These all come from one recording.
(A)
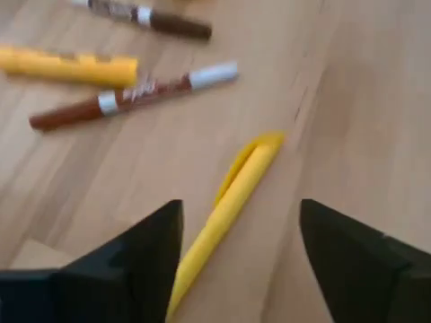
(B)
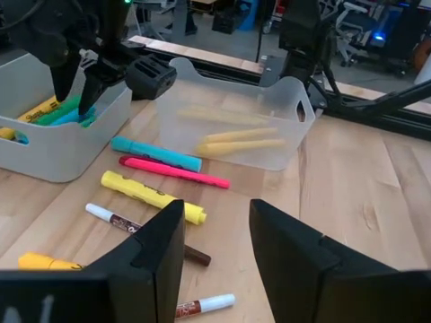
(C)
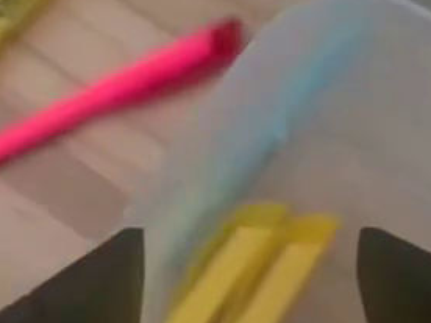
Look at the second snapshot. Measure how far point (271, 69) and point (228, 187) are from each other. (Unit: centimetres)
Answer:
~35.2 centimeters
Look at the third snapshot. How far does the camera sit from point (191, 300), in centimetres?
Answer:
~18.0 centimeters
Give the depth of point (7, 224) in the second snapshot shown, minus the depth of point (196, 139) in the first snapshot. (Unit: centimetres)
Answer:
8.4 centimeters
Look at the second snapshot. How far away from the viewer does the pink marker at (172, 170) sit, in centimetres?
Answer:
~34.7 centimeters
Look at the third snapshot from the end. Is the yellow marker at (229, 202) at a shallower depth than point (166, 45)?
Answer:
yes
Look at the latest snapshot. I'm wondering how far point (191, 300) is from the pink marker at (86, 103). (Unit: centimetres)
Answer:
~8.3 centimeters
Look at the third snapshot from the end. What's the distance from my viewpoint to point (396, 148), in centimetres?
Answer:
~15.9 centimeters
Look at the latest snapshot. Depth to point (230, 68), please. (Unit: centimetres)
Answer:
~19.8 centimeters
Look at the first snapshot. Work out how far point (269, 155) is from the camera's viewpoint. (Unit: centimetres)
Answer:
~15.9 centimeters
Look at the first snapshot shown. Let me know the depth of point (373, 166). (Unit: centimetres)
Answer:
~15.6 centimeters
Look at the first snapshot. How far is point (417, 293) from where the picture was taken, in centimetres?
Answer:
~5.3 centimeters
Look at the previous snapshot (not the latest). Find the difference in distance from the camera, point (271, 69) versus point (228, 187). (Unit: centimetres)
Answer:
~25.7 centimeters
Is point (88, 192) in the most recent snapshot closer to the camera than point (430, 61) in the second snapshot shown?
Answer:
yes
